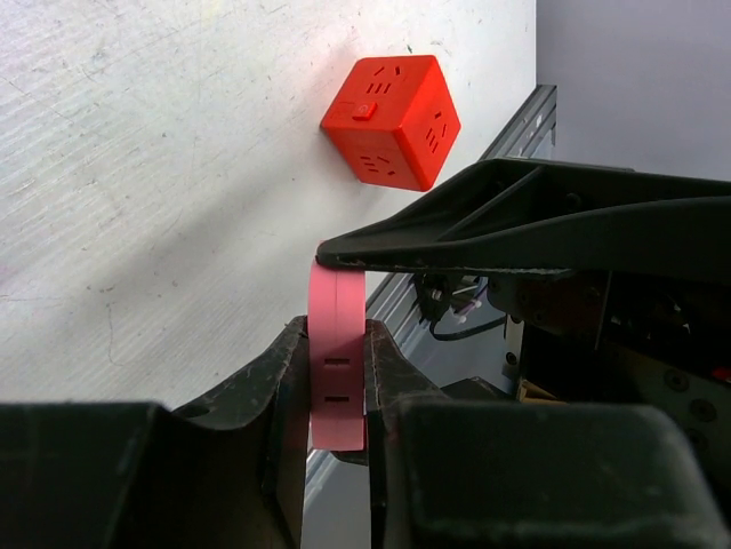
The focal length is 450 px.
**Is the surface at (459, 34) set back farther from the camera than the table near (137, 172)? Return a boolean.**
true

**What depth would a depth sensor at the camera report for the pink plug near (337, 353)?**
about 0.125 meters

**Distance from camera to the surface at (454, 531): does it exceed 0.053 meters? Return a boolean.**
false

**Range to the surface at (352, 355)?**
about 0.126 meters

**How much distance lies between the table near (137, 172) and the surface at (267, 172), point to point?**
about 0.077 meters

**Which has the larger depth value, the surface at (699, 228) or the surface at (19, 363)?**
the surface at (19, 363)

